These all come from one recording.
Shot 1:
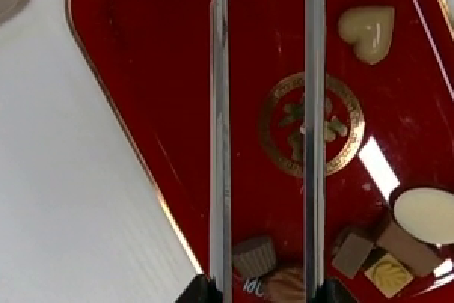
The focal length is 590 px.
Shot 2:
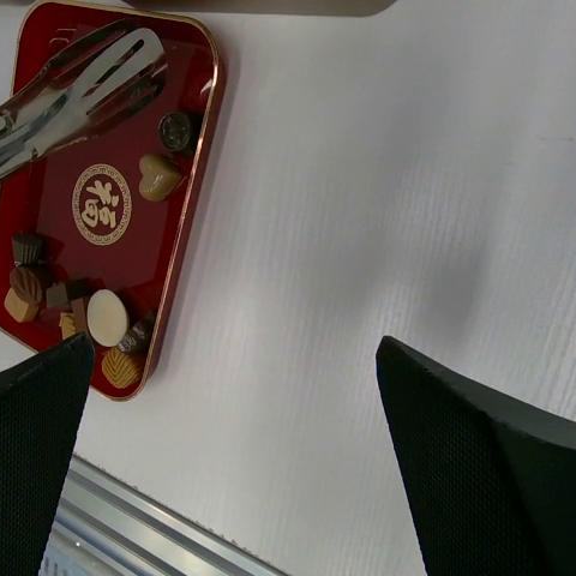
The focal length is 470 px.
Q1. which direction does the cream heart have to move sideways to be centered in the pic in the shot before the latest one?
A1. left

